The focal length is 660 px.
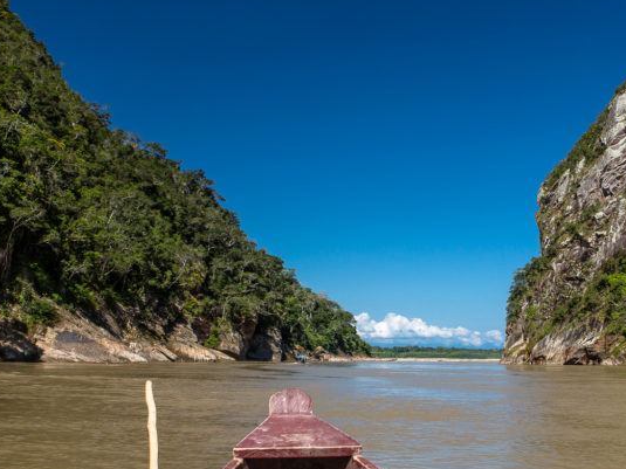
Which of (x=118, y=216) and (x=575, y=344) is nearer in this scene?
(x=118, y=216)

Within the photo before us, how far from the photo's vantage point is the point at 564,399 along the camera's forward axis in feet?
69.2

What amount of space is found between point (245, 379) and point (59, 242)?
2016 centimetres

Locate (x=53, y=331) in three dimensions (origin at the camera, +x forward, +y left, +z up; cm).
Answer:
(4069, 1483, -555)

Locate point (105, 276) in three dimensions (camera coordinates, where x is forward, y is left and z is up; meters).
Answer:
(52.18, 15.34, -3.08)

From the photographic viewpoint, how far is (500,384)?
3196 centimetres

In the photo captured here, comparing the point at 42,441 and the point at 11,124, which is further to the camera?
the point at 11,124

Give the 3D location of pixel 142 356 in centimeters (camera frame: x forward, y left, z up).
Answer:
(4748, 1148, -828)

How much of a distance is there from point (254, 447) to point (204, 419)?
29.9ft

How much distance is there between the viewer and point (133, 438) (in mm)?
11385

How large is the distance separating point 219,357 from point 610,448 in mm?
56162

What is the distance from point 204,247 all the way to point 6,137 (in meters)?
35.4

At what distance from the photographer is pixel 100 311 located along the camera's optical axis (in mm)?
48695

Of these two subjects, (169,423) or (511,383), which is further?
(511,383)

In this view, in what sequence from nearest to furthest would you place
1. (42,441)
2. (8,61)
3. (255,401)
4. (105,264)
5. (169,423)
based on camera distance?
(42,441), (169,423), (255,401), (105,264), (8,61)

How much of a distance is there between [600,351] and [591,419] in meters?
54.7

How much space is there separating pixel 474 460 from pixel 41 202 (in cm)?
3970

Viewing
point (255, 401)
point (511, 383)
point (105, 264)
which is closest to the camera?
point (255, 401)

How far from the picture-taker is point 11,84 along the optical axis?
185 feet

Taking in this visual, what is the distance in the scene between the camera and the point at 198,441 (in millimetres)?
11271

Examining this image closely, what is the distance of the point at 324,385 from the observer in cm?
3069

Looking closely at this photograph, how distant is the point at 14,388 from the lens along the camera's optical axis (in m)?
19.6

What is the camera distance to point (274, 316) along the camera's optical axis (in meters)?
80.9
